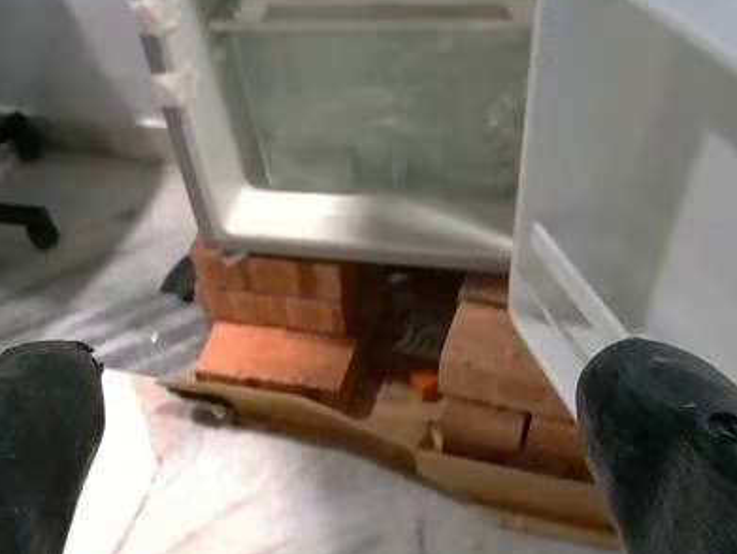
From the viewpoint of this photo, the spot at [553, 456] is eighty-two centimetres away.
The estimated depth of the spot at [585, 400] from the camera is ten centimetres.
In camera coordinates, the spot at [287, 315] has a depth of ninety-eight centimetres.
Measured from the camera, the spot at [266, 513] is eighty-seven centimetres away.
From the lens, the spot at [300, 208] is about ninety centimetres away.
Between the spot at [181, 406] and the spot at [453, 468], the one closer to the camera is the spot at [453, 468].
